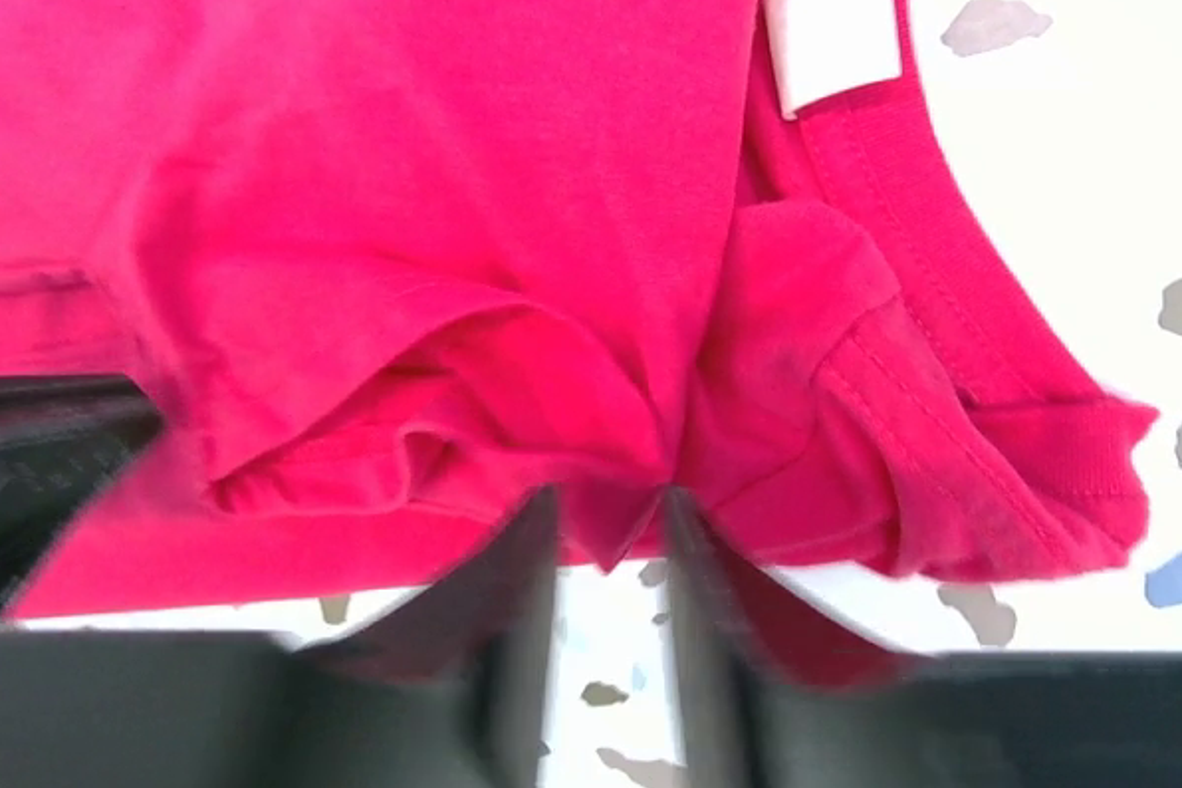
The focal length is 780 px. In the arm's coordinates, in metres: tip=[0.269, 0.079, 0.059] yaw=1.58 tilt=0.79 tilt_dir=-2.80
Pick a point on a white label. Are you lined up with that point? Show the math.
White label: at (831, 10)
Spot straight below the gripper: (624, 494)
Error right in the picture ≈ 0.037 m
Error up in the picture ≈ 0.095 m
Picture right, in the arm's axes = (cos(yaw), sin(yaw)) = (cos(1.58), sin(1.58)) = (-0.009, 1.000)
Picture up, in the arm's axes = (-sin(yaw), cos(yaw)) = (-1.000, -0.009)
Move = error right × picture right + error up × picture up = 0.037 × (-0.009, 1.000) + 0.095 × (-1.000, -0.009) = (-0.095, 0.036) m
Goal = tip + move = (0.269, 0.079) + (-0.095, 0.036) = (0.174, 0.115) m
Length of the move = √((-0.095)² + 0.036²) = 0.102 m
Lined up (within 0.02 m)? 0.102 ≥ 0.02, so no
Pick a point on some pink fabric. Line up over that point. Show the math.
Pink fabric: at (395, 199)
Spot straight below the gripper: (624, 494)
Error right in the picture ≈ -0.058 m
Error up in the picture ≈ 0.062 m
Picture right, in the arm's axes = (cos(yaw), sin(yaw)) = (cos(1.58), sin(1.58)) = (-0.009, 1.000)
Picture up, in the arm's axes = (-sin(yaw), cos(yaw)) = (-1.000, -0.009)
Move = error right × picture right + error up × picture up = -0.058 × (-0.009, 1.000) + 0.062 × (-1.000, -0.009) = (-0.061, -0.059) m
Goal = tip + move = (0.269, 0.079) + (-0.061, -0.059) = (0.208, 0.020) m
Length of the move = √((-0.061)² + (-0.059)²) = 0.085 m
Lined up to begin with (within 0.02 m)? 0.085 ≥ 0.02, so no
